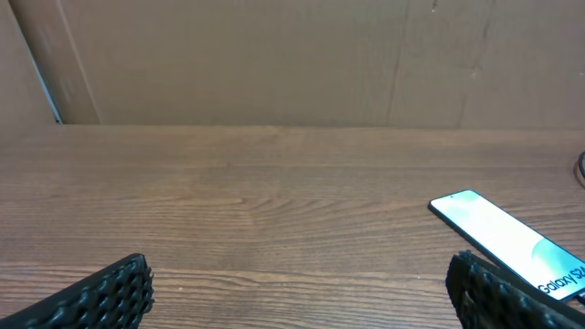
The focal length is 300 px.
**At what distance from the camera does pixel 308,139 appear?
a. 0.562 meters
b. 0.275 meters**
a.

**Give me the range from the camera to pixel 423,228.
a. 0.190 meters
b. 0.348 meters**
b.

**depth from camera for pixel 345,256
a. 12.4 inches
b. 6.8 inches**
a.

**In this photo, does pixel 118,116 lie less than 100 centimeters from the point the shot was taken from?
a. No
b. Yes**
b.

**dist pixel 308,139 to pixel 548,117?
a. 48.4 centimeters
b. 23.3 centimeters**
a.

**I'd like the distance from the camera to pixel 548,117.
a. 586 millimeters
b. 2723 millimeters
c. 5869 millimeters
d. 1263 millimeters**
a.

